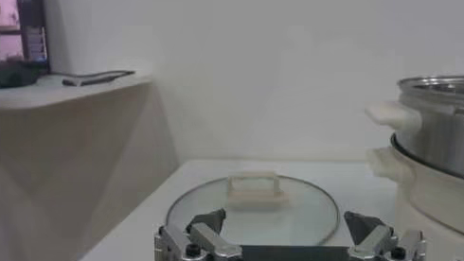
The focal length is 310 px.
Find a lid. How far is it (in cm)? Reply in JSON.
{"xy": [280, 211], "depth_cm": 51.8}
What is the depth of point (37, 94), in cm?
44.4
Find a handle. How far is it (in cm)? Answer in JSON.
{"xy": [390, 113], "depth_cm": 33.0}
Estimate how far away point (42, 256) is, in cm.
92.0
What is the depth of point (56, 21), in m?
0.72
